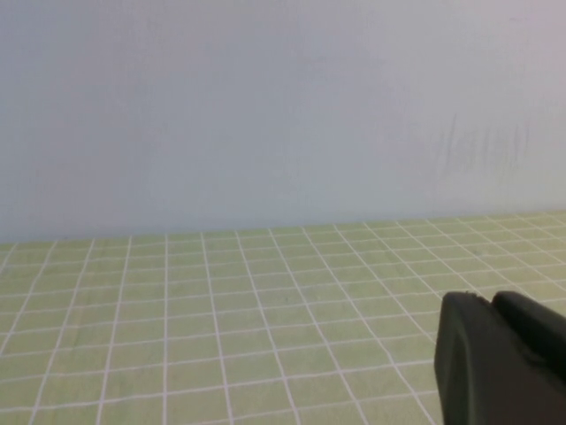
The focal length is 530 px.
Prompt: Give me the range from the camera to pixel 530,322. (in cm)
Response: Approximately 9.6 centimeters.

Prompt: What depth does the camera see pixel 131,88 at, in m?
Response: Approximately 0.700 meters.

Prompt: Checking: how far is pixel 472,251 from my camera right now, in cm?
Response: Approximately 70.1 centimeters.

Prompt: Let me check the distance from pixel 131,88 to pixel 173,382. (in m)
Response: Approximately 0.402 meters.

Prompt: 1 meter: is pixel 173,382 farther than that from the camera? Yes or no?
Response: No.

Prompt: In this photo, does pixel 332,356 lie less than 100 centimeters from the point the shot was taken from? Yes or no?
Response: Yes.

